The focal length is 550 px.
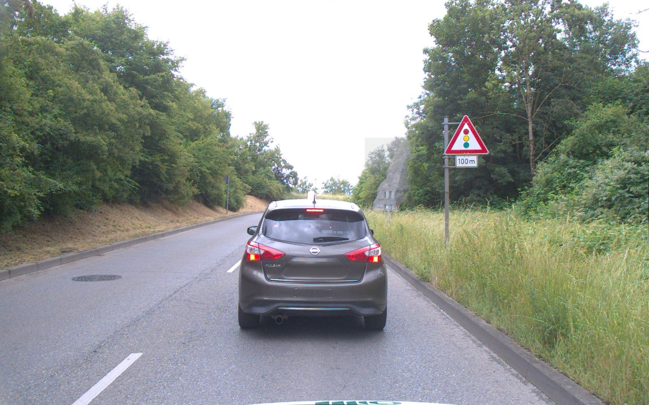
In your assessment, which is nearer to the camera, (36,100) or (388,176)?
(36,100)

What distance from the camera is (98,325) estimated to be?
6.56 metres

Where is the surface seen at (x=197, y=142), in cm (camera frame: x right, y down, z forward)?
(-803, -330, 3318)

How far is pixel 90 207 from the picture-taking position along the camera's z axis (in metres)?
19.9

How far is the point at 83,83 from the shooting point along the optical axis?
16506 mm

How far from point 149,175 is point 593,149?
1992 cm

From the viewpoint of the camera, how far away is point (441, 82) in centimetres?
3106

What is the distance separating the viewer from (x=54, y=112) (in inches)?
564

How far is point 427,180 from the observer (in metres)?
40.0

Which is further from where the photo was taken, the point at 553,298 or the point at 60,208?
the point at 60,208

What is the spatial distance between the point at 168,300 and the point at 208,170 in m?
26.2

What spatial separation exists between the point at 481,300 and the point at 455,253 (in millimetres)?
2158

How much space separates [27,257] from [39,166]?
320cm

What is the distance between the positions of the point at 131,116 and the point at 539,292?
1443 cm

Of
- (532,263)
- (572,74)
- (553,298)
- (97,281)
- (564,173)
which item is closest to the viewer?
(553,298)

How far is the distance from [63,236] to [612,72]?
112 feet

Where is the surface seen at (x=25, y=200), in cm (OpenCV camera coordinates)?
(-670, 3, 1203)

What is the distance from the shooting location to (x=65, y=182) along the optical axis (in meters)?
14.6

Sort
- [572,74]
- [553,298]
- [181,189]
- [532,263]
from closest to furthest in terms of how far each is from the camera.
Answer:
[553,298]
[532,263]
[181,189]
[572,74]

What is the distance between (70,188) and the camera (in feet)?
46.7

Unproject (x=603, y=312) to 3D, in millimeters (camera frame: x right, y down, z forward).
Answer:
(2272, 899, 4529)

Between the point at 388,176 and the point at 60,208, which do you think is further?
the point at 388,176

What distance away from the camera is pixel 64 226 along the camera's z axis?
16.9 meters
